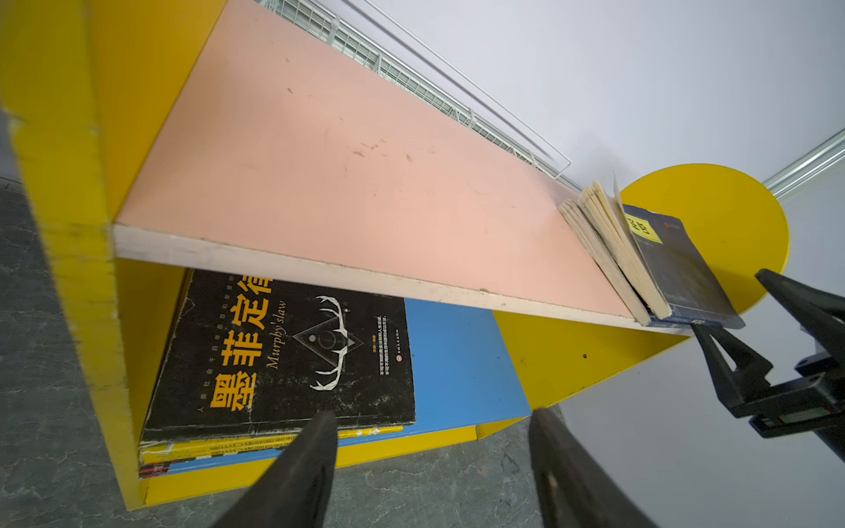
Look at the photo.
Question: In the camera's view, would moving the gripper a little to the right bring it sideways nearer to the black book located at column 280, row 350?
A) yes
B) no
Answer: B)

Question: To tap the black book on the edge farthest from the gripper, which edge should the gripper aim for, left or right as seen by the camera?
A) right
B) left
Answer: B)

